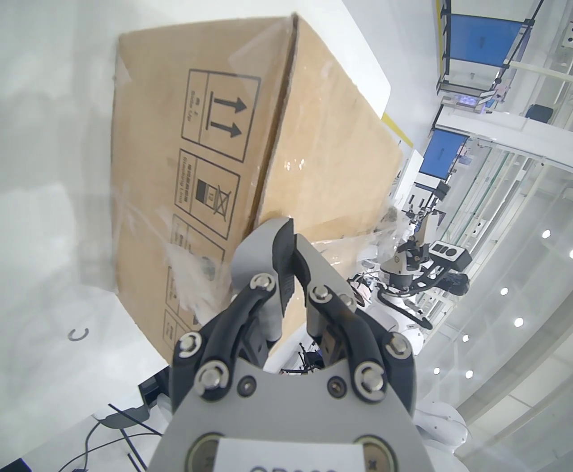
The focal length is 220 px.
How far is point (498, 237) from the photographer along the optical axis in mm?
4975

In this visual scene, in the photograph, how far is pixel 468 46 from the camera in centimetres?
291.4

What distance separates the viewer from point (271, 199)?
107mm

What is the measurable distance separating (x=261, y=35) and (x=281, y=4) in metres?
0.23

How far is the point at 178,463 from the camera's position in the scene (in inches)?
1.71

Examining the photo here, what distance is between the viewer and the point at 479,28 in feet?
8.11

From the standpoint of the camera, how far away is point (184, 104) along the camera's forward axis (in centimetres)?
11.4

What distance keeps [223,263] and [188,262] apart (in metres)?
0.03

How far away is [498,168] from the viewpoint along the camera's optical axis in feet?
16.33

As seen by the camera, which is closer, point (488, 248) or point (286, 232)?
point (286, 232)

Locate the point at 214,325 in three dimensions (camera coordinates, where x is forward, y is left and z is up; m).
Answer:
(0.076, 0.028, -0.033)

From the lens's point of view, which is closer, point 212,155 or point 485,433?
point 212,155

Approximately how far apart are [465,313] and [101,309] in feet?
23.65

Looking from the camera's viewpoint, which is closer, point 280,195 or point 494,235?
point 280,195

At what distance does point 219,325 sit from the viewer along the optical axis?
0.07m

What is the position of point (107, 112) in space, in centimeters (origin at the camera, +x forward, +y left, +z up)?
(15.5, 14.3, 9.5)

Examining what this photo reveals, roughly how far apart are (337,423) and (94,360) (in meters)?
0.32

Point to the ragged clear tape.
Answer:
[192,273]
